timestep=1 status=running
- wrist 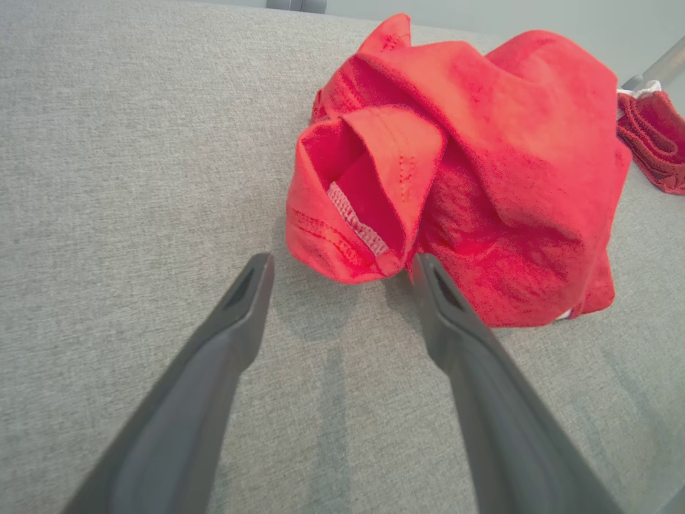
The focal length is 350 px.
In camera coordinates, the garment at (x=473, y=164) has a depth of 5.3 inches.
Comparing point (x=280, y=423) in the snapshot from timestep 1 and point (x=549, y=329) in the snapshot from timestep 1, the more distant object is point (x=549, y=329) in the snapshot from timestep 1.
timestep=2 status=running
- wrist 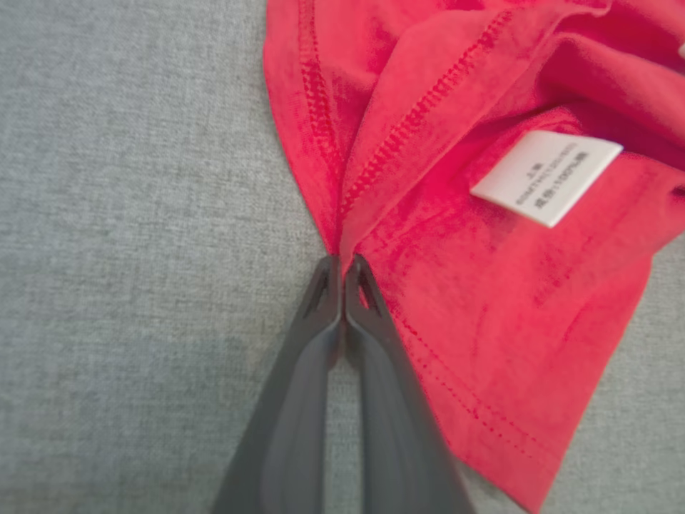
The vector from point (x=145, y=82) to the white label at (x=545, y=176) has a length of 4.8 inches.
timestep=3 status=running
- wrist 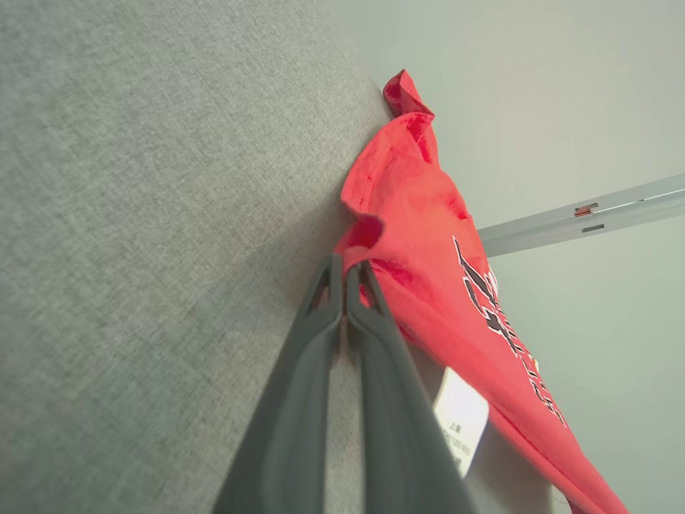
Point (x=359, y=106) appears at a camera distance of 9.5 inches.
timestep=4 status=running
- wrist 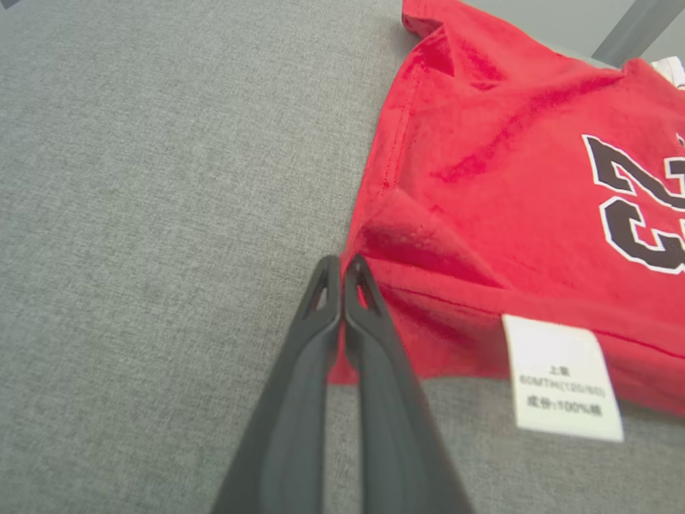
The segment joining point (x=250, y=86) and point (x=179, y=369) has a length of 6.2 inches.
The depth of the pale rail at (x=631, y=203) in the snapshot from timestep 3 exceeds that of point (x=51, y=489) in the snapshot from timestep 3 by 20.4 inches.
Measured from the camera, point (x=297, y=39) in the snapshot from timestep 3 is 8.0 inches away.
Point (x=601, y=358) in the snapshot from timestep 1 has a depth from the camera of 9.3 inches.
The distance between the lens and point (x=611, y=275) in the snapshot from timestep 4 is 7.1 inches.
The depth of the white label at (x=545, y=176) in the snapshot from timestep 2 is 3.9 inches.
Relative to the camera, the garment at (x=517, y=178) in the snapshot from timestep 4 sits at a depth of 7.8 inches.
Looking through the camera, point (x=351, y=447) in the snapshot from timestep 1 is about 6.3 inches away.
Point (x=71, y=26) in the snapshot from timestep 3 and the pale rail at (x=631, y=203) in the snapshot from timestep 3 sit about 30.1 inches from each other.
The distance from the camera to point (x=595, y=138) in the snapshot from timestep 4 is 9.1 inches.
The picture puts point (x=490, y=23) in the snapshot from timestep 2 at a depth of 4.0 inches.
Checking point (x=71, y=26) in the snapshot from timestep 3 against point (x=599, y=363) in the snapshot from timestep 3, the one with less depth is point (x=71, y=26) in the snapshot from timestep 3.
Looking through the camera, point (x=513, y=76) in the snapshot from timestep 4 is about 9.2 inches away.
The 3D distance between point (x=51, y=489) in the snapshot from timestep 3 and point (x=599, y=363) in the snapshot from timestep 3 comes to 40.0 inches.
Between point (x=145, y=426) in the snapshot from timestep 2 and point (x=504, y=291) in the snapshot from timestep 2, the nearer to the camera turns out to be point (x=145, y=426) in the snapshot from timestep 2.
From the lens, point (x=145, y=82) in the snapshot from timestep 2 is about 4.0 inches away.
